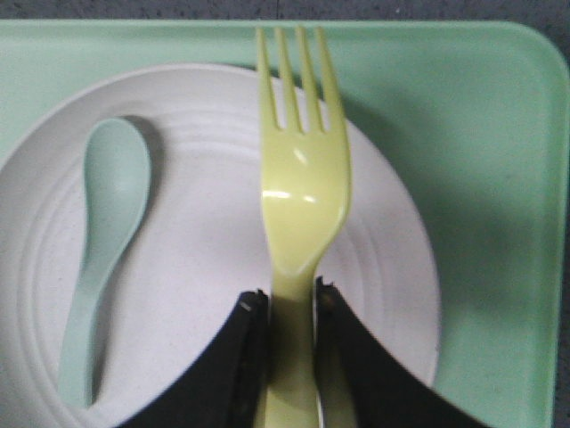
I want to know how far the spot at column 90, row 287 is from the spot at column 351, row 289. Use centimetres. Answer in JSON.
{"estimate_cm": 13.6}

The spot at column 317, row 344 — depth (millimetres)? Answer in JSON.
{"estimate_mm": 105}

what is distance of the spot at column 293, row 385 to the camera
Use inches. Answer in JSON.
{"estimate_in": 4.2}

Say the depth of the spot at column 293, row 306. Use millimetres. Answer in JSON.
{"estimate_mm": 109}

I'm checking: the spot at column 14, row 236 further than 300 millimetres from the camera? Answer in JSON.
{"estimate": false}

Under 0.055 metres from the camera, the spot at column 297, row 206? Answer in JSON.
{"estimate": false}

